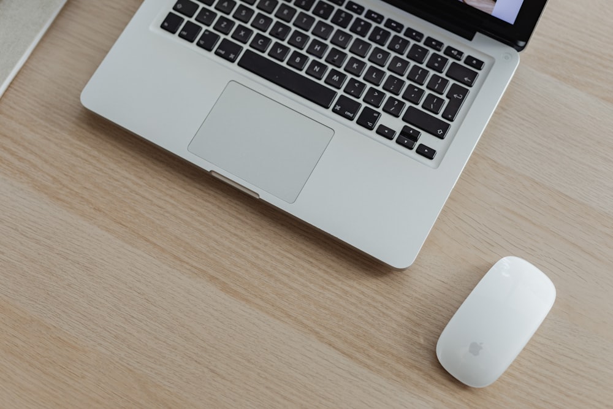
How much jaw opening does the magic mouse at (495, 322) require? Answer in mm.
62 millimeters
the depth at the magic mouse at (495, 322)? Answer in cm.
69.2 centimeters
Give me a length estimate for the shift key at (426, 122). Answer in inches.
1.6 inches
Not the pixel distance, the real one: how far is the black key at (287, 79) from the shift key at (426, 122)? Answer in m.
0.129 meters
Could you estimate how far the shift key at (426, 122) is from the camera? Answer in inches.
29.3 inches
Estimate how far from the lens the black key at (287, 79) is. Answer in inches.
30.0 inches
